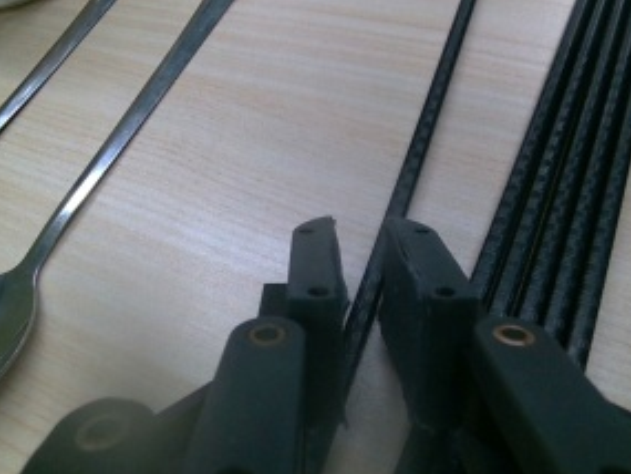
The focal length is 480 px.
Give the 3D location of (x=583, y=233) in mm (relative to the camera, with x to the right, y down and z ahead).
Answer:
(63, -1, 113)

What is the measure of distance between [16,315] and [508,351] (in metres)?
0.11

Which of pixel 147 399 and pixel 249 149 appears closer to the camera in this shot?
pixel 147 399

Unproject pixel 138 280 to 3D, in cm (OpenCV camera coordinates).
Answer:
(-4.5, 1.1, 12.2)

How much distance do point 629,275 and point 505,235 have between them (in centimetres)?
2.9

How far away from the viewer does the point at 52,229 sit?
13.0 cm

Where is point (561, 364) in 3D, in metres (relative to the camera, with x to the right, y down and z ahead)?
(0.032, 0.017, 0.062)

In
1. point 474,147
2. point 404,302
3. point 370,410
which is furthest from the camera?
point 474,147

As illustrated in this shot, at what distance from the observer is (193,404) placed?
0.215ft

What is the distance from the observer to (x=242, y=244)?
123 mm

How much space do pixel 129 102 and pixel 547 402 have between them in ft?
0.45

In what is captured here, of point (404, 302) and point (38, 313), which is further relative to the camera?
point (38, 313)

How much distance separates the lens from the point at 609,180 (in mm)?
117

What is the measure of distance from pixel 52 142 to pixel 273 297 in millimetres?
99

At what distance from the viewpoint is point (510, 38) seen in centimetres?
14.2

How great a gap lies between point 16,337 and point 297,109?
92 millimetres

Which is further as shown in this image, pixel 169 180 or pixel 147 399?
pixel 169 180

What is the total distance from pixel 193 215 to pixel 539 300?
3.43 inches

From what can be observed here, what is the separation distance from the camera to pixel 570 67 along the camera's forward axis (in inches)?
5.25

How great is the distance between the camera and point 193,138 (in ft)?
0.45

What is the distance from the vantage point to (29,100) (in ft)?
0.50

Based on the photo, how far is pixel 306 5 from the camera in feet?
0.51

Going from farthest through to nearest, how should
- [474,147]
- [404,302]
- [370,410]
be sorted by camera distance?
[474,147], [370,410], [404,302]
